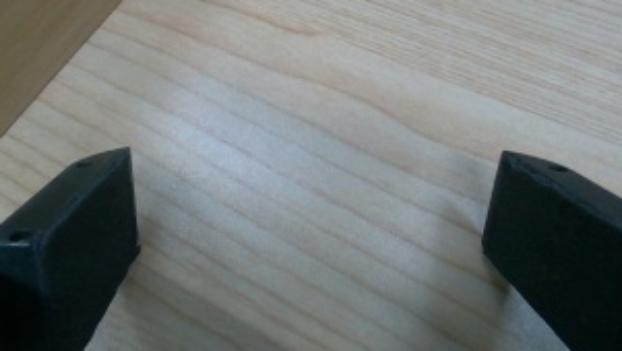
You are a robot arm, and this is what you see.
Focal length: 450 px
The distance between the lens and pixel (158,44) is 124 mm.
The z-distance from the camera to pixel (350,93) is 120 mm.
The camera is separated from pixel (346,300) by 97 mm.
Pixel (158,44) and pixel (350,93) are 57 mm apart.
